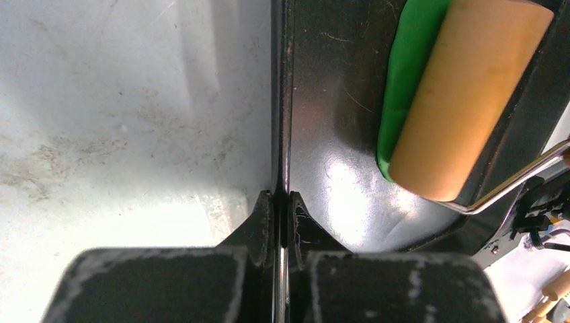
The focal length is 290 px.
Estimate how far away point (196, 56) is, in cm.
10.7
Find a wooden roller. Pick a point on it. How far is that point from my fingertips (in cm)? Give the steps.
Where the fingertips would meet: pixel (282, 196), depth: about 14.9 cm
Wooden roller: pixel (493, 29), depth: about 12.5 cm
Ahead = object depth - fingertip depth = 12.5 - 14.9 = -2.4 cm
Right of the fingertips: about 9.3 cm
Down from the fingertips: about -7.6 cm
Total distance = sqrt(ahead^2 + right^2 + down^2) = sqrt((-2.4)^2 + 9.3^2 + (-7.6)^2) = 12.2 cm
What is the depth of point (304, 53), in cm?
12.6
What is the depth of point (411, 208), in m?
0.233
